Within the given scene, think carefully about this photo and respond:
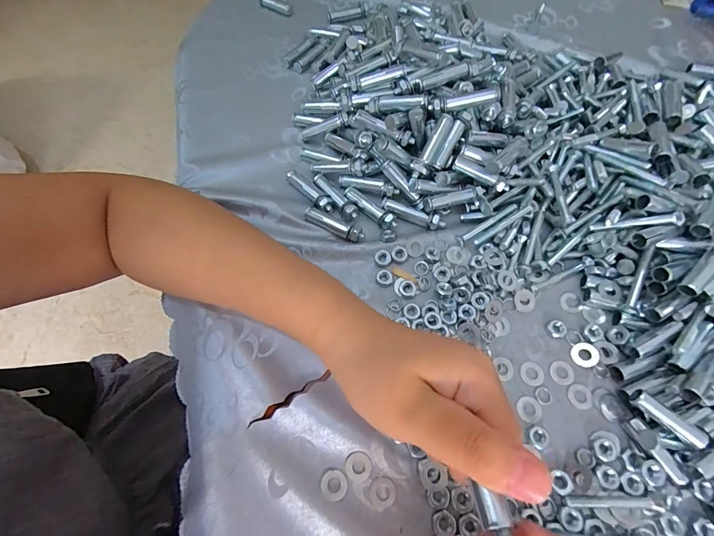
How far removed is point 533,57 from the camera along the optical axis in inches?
14.91

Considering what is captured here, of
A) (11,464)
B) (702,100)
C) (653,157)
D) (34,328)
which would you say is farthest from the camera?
(34,328)

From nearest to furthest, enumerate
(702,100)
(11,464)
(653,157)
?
(11,464)
(653,157)
(702,100)

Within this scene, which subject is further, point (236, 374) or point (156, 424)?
point (156, 424)

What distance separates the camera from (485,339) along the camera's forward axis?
259 millimetres

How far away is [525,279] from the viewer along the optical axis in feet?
0.922

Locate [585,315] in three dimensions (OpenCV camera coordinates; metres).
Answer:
(0.175, 0.036, 0.273)

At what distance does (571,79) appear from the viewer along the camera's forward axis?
0.367 m

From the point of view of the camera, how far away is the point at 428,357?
0.533 feet

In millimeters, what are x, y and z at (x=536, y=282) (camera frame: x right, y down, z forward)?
(140, 11, 276)

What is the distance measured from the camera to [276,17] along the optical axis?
0.425m

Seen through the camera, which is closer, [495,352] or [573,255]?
[495,352]

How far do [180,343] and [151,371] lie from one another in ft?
0.608

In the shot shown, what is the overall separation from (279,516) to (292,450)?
3.6 cm

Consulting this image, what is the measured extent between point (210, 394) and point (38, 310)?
3.692 feet

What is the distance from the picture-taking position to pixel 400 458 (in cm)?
23.1

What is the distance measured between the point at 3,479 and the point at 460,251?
1.120 ft

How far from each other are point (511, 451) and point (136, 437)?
38.0cm

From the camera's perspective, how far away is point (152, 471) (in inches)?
13.49

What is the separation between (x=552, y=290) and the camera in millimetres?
280

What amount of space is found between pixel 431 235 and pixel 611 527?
215mm

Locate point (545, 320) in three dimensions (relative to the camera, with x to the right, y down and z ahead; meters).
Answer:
(0.143, 0.040, 0.270)

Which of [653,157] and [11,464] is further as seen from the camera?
[653,157]
